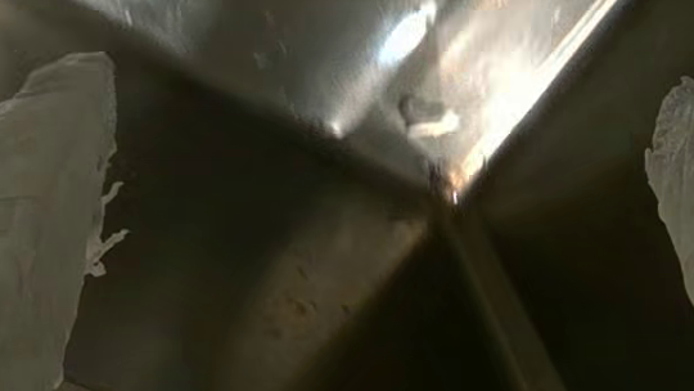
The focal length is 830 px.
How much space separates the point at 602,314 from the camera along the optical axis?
34.6 centimetres

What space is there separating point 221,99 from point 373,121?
0.075 meters

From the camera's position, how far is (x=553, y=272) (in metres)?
0.373

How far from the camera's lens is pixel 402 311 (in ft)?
1.159

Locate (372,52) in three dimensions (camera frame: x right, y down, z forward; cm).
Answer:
(1.1, -6.7, 38.7)

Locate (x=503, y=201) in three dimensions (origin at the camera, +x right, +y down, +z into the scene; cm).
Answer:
(7.6, 0.2, 41.4)

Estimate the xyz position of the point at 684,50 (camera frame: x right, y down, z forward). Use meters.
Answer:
(0.145, -0.063, 0.360)

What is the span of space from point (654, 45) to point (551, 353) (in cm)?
14.4

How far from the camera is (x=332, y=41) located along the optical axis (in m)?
0.381

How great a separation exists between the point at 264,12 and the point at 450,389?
0.592 ft

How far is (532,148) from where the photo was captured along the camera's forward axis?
0.409 meters

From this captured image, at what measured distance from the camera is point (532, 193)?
0.399m

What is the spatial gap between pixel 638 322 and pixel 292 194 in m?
0.152

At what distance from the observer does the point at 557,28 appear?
397 millimetres

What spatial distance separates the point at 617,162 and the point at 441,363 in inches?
4.67

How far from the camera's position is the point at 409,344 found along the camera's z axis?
337mm

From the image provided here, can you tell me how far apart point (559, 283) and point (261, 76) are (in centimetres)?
16.3

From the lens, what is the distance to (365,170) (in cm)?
41.5
